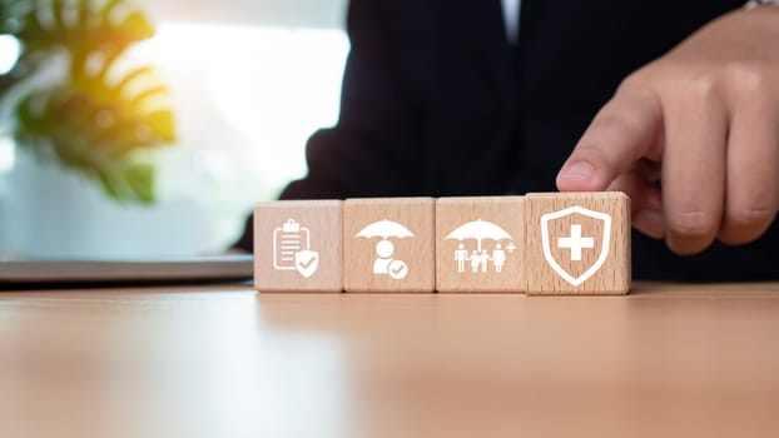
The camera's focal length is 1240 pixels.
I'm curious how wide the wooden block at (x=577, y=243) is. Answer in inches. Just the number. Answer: 1.2
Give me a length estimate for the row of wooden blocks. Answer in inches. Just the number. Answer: 4.5
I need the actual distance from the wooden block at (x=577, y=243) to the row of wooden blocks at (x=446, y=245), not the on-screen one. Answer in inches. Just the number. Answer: 1.6
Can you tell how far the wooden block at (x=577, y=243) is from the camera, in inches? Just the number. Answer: 14.4
